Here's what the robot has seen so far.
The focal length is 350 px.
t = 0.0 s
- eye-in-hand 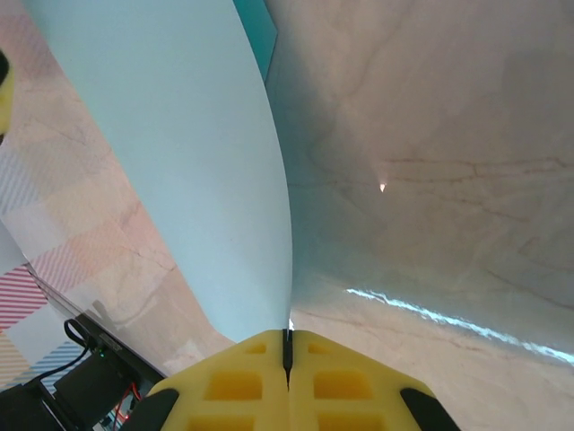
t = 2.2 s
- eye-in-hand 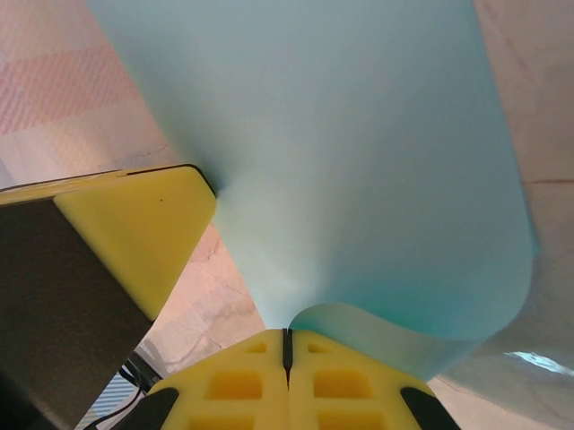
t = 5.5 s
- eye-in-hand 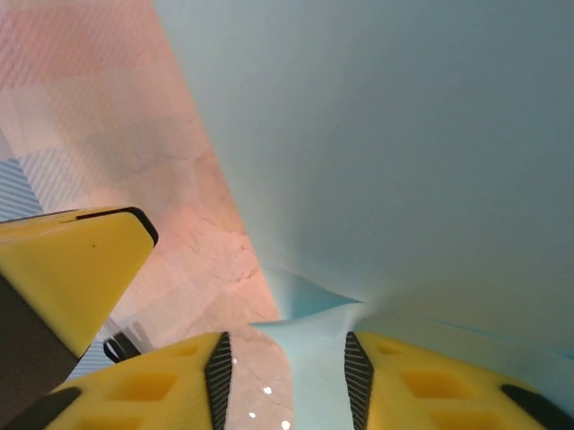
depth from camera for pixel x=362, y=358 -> 76 mm.
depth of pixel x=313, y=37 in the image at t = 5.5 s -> 64 mm.
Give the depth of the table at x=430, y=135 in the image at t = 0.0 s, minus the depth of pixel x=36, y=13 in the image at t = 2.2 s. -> -79 mm.
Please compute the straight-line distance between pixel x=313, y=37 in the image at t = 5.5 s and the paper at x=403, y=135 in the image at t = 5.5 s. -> 25 mm.
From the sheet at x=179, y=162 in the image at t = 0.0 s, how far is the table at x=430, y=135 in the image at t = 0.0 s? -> 89 mm.
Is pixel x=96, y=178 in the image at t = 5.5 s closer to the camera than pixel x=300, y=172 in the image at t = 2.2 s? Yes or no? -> No.
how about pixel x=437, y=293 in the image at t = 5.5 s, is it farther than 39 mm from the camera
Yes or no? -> Yes.
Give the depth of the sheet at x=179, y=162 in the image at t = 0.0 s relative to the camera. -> 127 mm.
